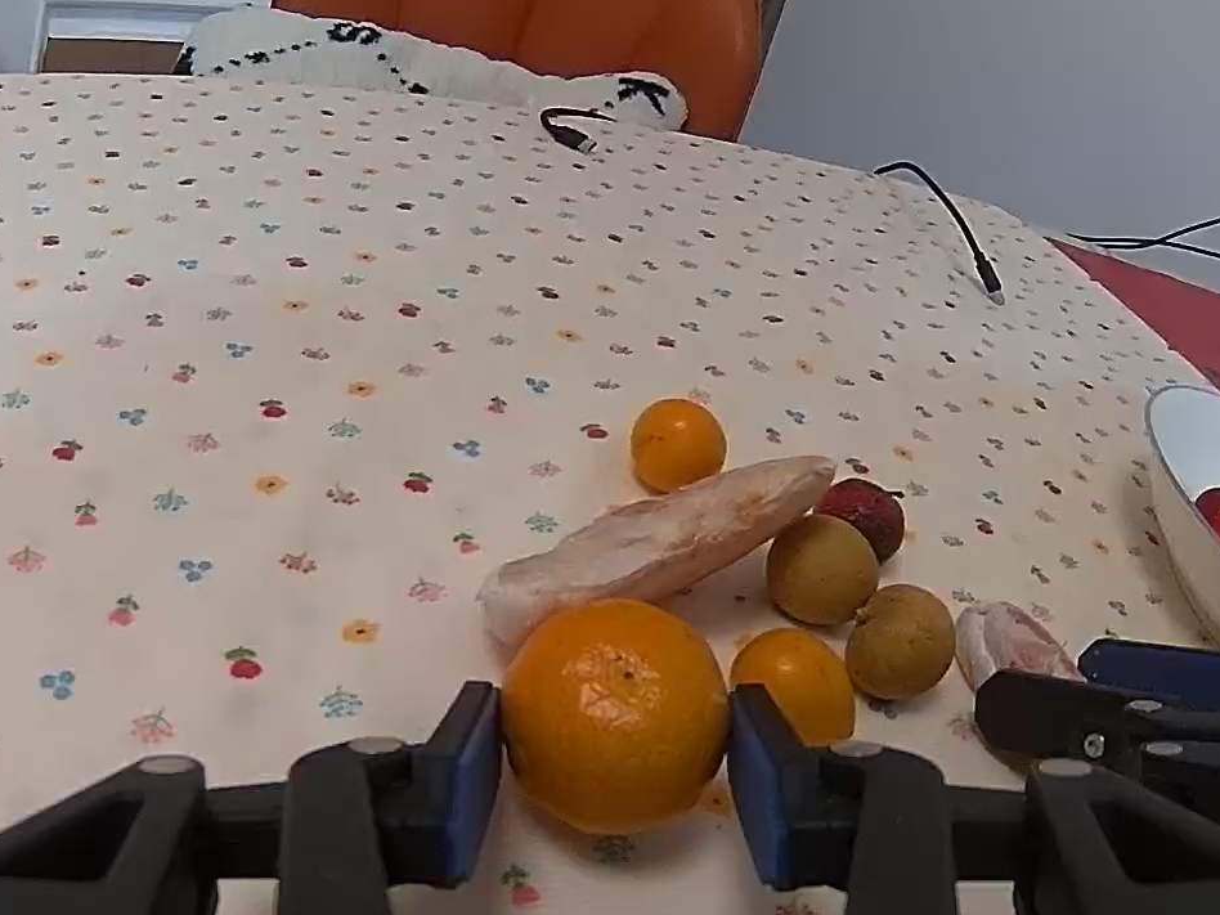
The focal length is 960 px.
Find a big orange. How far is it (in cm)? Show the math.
Location: (613, 696)
Endpoints: (614, 600), (614, 833)
Apparent size = 833 − 600 = 233 px
Actual size ≈ 3.7 cm
Distance = focal length × actual size / apparent size = 960 × 3.7 / 233 = 15.2 cm
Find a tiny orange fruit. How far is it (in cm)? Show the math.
Location: (677, 440)
Endpoints: (632, 459), (720, 423)
Apparent size = √((720 − 632)² + (459 − 423)²) = 95 px
Actual size ≈ 2.5 cm
Distance = focal length × actual size / apparent size = 960 × 2.5 / 95 = 25.3 cm
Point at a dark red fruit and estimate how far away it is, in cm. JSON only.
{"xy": [862, 505], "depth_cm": 24.5}
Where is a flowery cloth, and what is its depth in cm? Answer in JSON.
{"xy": [104, 424], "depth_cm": 21.4}
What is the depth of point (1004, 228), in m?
0.615
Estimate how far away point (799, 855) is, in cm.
10.1
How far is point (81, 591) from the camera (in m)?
0.173
